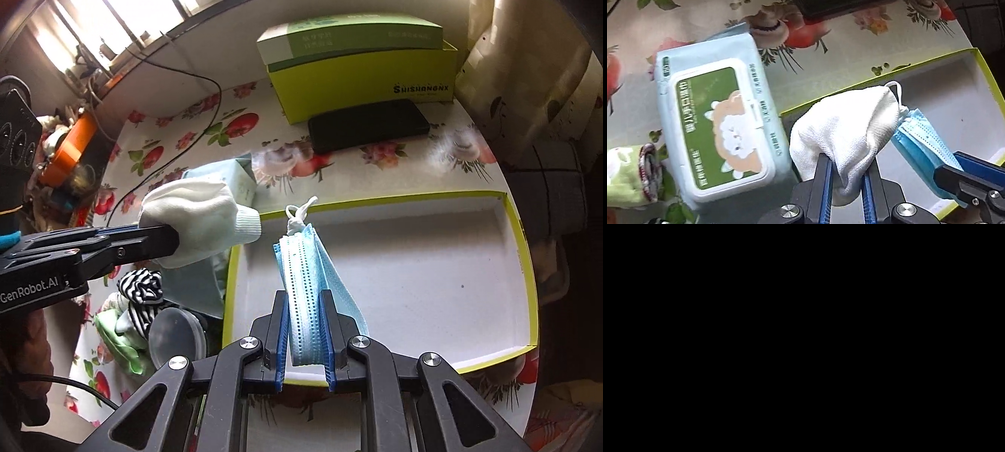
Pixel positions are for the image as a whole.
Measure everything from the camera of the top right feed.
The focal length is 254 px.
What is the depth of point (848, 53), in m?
0.289
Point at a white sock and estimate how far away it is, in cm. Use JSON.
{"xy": [845, 125], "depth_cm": 11.3}
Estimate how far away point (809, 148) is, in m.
0.124
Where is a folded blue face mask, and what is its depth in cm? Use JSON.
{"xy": [920, 141], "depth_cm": 17.6}
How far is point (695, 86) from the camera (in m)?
0.162
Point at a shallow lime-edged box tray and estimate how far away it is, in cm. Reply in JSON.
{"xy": [969, 100], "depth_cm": 32.2}
